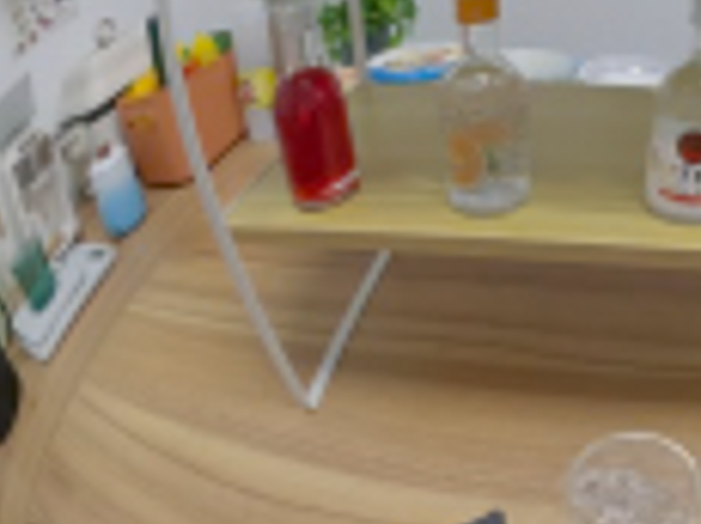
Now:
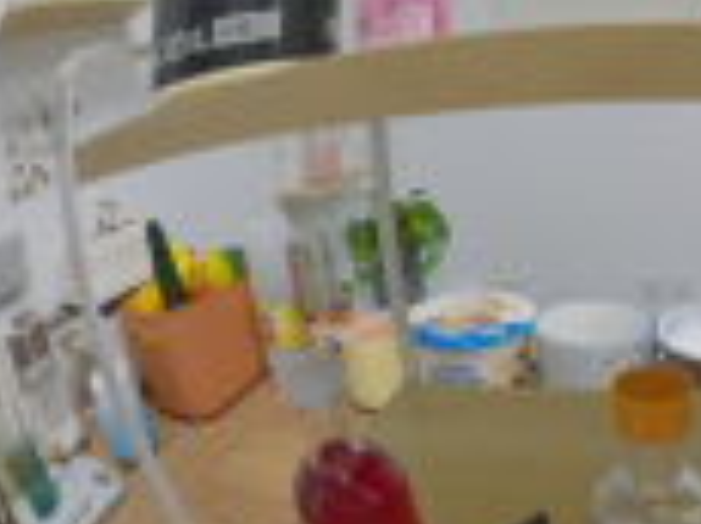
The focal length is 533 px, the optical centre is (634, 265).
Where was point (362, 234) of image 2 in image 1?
[336, 16]
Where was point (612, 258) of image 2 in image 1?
[576, 39]
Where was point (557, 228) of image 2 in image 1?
[524, 9]
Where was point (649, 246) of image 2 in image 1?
[613, 30]
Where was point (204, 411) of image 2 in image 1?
[188, 174]
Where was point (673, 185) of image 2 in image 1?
out of view
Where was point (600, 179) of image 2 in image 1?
out of view
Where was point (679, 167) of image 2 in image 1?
out of view
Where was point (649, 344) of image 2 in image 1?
[573, 82]
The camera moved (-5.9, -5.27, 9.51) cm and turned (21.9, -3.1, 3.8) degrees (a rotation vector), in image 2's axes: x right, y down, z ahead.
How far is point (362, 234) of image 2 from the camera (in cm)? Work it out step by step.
Match in image 1: (336, 16)
Lens distortion: too large to triangulate
Estimated depth: about 121.8 cm
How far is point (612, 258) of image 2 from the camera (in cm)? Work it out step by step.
Match in image 1: (576, 39)
Lens distortion: too large to triangulate
Estimated depth: about 202.2 cm
